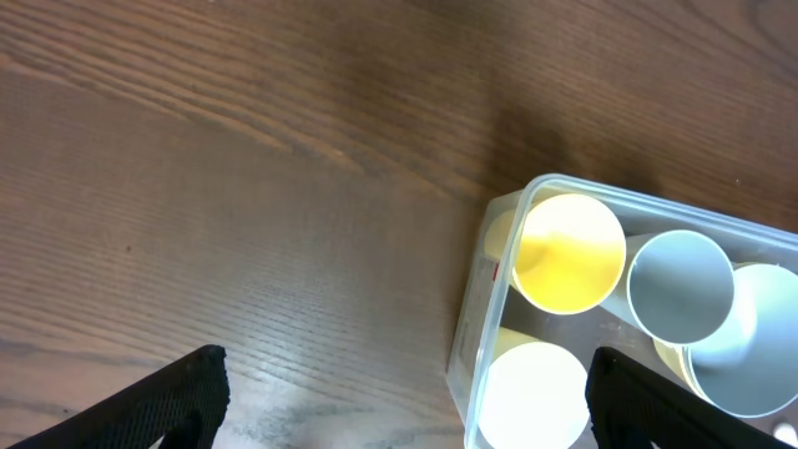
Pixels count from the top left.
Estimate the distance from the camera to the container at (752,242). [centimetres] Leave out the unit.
27.0
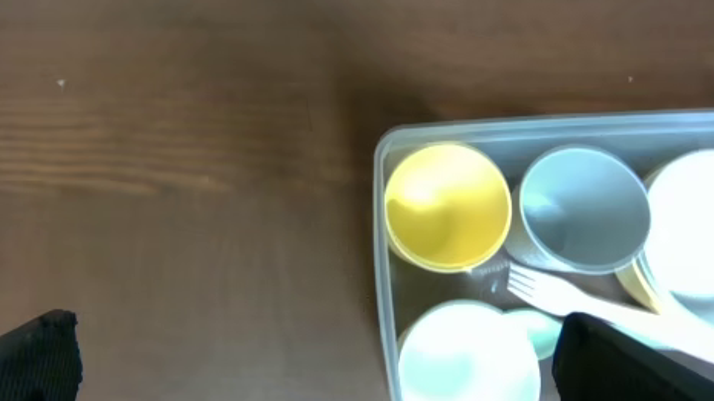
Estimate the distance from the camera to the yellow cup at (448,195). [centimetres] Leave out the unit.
35.2
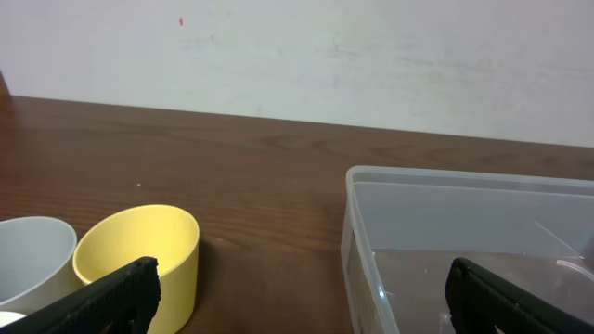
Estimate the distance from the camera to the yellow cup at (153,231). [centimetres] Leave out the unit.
23.9
